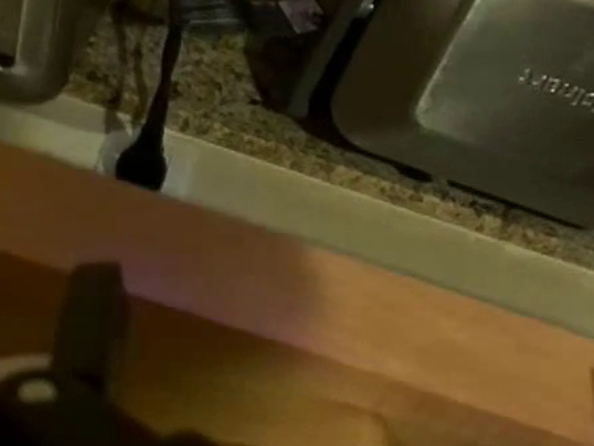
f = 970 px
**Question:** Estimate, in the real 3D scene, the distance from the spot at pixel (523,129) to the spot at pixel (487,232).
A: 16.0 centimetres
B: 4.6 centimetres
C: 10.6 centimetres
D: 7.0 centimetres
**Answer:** A: 16.0 centimetres

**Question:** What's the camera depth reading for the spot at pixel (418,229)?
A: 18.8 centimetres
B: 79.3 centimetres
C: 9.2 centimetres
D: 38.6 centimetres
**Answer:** B: 79.3 centimetres

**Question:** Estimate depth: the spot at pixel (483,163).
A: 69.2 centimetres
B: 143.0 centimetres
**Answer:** A: 69.2 centimetres

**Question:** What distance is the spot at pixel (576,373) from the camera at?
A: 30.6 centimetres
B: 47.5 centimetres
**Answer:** A: 30.6 centimetres

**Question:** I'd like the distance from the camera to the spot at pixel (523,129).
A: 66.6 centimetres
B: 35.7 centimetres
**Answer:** A: 66.6 centimetres

